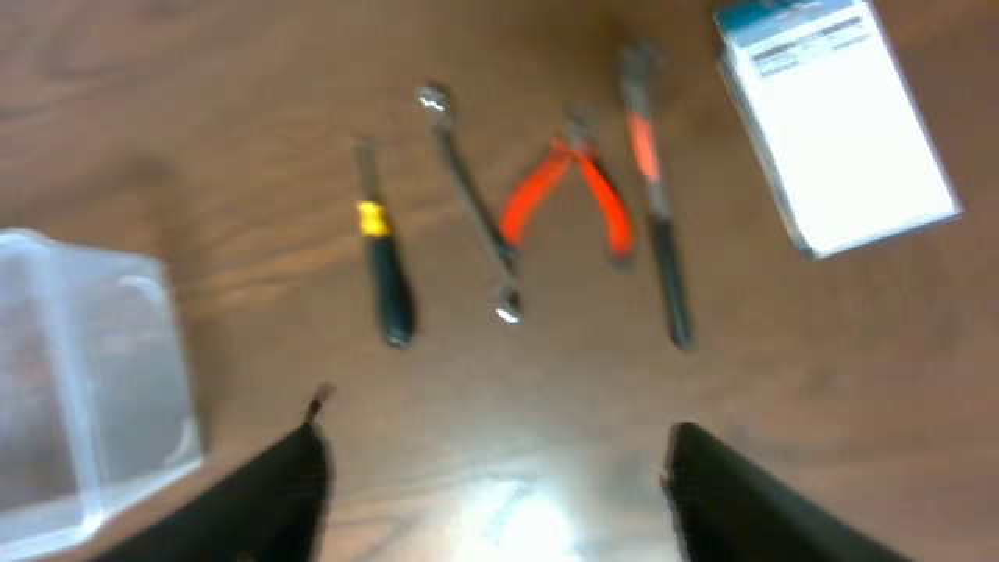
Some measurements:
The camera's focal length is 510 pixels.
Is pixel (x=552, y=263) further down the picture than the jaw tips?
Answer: No.
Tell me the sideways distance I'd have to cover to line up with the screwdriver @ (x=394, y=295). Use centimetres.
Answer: Left: 6.9 centimeters.
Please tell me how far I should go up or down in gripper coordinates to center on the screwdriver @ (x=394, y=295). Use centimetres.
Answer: Down: 8.0 centimeters.
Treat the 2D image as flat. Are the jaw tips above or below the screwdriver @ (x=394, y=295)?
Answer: Below.
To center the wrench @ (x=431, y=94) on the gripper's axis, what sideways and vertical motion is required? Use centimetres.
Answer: Left: 4.5 centimeters and up: 4.2 centimeters.
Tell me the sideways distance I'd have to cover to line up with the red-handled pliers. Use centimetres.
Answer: Right: 4.9 centimeters.
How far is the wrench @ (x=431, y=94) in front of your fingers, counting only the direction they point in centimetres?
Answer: Roughly 29.4 centimeters.
